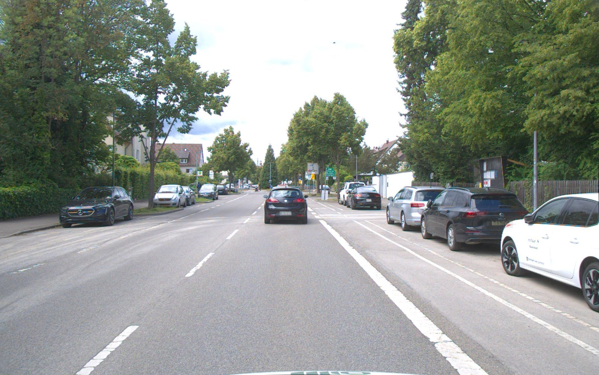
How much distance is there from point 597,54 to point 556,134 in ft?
8.67

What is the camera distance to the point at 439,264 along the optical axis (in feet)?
33.1

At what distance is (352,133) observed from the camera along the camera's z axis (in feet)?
148

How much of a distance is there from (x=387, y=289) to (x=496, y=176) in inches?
617

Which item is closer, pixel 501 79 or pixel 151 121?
pixel 501 79

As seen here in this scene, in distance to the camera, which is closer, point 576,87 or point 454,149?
point 576,87

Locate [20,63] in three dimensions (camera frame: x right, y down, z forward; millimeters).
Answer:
(-12662, -5138, 22486)

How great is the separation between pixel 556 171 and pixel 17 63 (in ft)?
75.4

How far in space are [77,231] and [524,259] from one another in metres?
14.9

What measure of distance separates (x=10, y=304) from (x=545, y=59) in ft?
49.2

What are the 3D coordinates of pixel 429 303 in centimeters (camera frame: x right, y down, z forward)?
(167, 150, 670)

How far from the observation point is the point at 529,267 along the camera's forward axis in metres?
8.41

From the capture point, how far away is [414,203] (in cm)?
1667

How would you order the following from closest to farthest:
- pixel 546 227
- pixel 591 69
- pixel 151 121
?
pixel 546 227 → pixel 591 69 → pixel 151 121

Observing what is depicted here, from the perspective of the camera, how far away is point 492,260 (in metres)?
10.7

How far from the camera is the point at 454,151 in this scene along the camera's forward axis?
92.7 ft

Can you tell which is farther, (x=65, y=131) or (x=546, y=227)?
(x=65, y=131)

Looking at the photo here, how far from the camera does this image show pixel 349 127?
150ft

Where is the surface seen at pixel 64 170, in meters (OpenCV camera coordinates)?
(-13.53, -0.74, 28.44)

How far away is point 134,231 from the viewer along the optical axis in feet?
56.8

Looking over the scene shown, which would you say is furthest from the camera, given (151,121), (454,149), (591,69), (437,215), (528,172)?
(151,121)

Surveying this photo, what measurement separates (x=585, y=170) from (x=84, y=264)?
1405cm

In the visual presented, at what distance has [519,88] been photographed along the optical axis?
1835cm
